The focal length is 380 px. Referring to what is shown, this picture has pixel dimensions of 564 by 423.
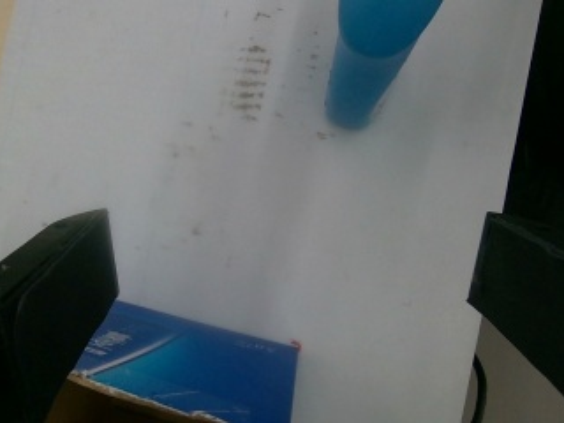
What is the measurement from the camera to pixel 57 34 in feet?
1.232

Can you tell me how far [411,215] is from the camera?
342 millimetres

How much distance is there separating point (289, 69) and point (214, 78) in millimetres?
72

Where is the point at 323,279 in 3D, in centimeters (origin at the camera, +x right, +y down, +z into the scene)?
(3.6, 6.0, 34.3)

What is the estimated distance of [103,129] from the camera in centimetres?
36.6

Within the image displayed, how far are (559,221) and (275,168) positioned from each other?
12.75 inches

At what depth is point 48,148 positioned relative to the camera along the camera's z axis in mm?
368

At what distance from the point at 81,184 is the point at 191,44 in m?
0.173

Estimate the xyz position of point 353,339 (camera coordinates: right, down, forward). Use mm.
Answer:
(62, 111, 338)

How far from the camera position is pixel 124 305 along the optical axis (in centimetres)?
33.5

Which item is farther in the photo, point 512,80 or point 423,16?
point 512,80

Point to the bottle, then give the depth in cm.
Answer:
[369,60], 21.4 cm

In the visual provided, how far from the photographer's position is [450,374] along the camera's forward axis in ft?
1.091

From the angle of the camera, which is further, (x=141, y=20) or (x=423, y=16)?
(x=141, y=20)

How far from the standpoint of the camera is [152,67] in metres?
0.366

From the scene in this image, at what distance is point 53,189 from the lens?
1.197 feet

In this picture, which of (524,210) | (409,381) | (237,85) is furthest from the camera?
(524,210)

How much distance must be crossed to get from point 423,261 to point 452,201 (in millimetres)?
57
